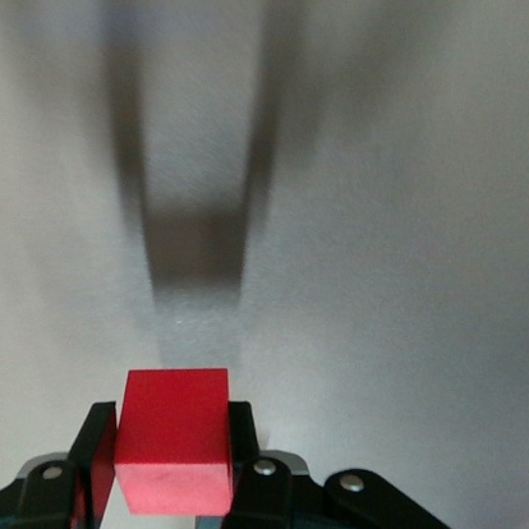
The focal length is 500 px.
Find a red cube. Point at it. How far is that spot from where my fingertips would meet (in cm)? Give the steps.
Where the fingertips would meet: pixel (171, 427), depth ≈ 16.4 cm
Red cube: pixel (173, 456), depth ≈ 14.3 cm
Forward = object depth − fingertip depth = 14.3 − 16.4 = -2.1 cm
Right of the fingertips ≈ 0.2 cm
Down from the fingertips ≈ 0.1 cm
Straight-line distance = √(forward² + right² + down²) = √((-2.1)² + 0.2² + 0.1²) = 2.1 cm
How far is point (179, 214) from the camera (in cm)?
17.4
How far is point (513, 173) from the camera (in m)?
0.161
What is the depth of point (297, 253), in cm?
18.5
